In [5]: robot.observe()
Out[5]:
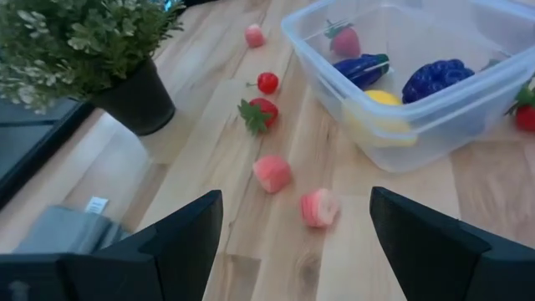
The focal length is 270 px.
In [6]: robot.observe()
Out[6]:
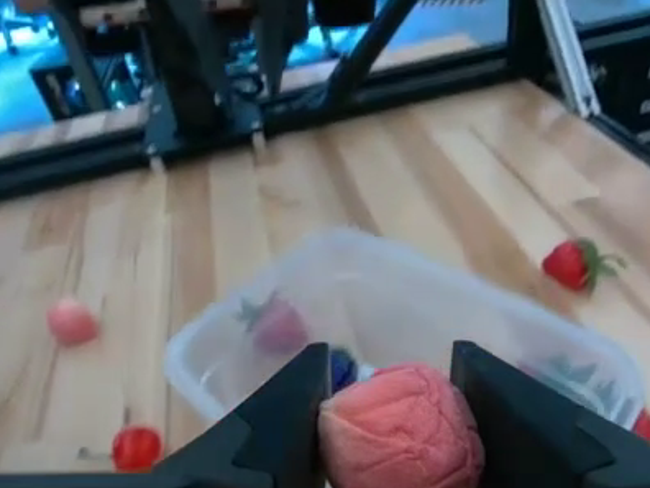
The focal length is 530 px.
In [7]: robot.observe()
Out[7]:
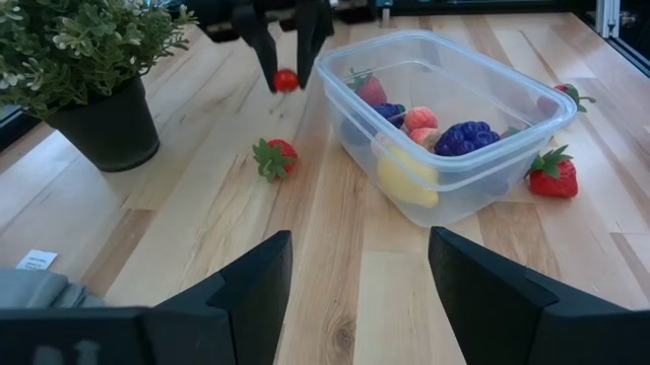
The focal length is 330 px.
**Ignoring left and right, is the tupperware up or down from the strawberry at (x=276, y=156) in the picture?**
up

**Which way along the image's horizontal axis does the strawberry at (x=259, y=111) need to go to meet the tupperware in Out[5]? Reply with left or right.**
right

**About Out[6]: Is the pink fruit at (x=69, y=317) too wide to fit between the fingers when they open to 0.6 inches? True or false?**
true

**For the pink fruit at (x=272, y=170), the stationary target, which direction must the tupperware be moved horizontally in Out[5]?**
left

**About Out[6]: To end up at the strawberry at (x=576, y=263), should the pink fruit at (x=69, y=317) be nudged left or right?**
right

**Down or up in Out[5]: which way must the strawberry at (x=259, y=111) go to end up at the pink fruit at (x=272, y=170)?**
down

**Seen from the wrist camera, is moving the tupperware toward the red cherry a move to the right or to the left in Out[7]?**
left

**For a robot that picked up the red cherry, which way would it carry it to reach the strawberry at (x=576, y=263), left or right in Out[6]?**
right

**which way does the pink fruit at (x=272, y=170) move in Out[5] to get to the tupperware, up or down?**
up

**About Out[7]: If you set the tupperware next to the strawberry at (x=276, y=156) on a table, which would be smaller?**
the strawberry

